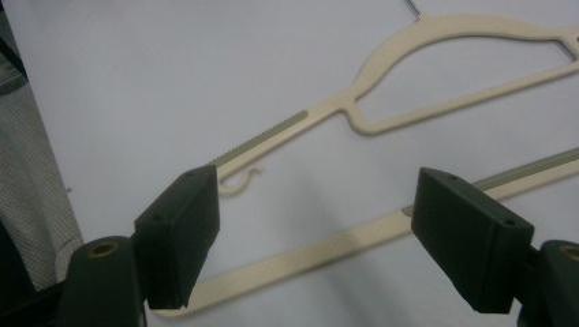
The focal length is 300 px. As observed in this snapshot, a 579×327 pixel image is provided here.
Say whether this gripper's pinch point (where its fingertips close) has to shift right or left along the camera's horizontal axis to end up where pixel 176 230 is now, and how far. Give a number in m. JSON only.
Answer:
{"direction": "left", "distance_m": 0.035}

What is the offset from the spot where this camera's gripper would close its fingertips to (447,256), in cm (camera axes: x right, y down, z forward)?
(3.5, 1.9, -3.0)

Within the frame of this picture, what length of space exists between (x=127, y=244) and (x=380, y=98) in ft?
0.534

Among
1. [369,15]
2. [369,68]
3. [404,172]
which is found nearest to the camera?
[404,172]

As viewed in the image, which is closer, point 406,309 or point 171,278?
point 171,278

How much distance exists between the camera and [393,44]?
0.660 ft

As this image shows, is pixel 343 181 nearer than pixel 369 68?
Yes

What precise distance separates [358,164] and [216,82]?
0.355ft

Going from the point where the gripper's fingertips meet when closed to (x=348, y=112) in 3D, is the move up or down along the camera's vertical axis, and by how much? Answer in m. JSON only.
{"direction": "up", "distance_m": 0.038}

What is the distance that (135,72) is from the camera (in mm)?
207

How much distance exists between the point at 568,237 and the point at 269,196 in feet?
0.500

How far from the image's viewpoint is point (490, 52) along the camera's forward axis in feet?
0.642

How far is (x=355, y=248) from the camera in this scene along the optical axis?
15.0 cm

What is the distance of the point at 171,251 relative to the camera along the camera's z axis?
0.219 feet

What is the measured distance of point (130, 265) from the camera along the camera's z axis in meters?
0.060

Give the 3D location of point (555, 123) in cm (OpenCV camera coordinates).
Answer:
(15.6, -2.4, 17.3)

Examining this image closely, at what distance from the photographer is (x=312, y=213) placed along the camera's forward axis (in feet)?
0.525

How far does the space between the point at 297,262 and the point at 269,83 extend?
114 mm

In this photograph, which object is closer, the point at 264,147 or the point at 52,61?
the point at 264,147

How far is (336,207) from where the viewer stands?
16.0cm

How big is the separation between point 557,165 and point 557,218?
0.100 ft

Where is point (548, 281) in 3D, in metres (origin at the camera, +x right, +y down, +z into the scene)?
(0.050, 0.023, 0.057)

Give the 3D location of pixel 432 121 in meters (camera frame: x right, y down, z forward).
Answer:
(0.086, -0.025, 0.178)

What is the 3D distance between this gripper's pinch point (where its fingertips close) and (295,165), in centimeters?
5.9

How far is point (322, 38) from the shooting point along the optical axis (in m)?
0.209

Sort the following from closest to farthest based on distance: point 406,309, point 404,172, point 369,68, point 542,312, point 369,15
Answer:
point 542,312 < point 406,309 < point 404,172 < point 369,68 < point 369,15
